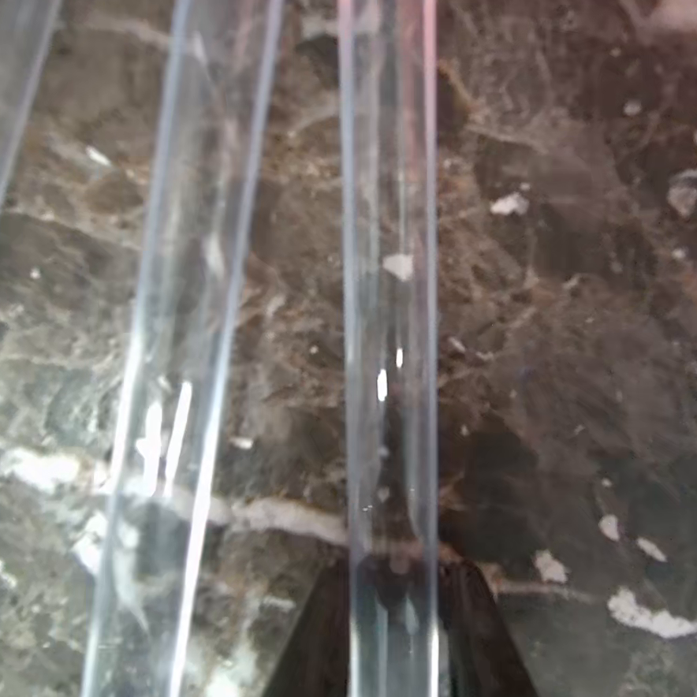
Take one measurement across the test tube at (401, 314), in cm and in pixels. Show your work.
Physical size ≈ 1.5 cm
Opposite edges: (345, 315), (436, 314)
Apparent size = √((436 - 345)² + (315 - 314)²) = 91 px
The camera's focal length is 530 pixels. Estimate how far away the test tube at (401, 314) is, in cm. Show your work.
Distance = focal length · physical size / apparent size = 530 · 1.5 / 91 = 8.7 cm
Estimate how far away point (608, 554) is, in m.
0.10
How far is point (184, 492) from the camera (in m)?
0.09
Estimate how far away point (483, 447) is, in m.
0.09
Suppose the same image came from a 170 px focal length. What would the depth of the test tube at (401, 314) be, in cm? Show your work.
Distance = focal length · physical size / apparent size = 170 · 1.5 / 91 = 2.8 cm
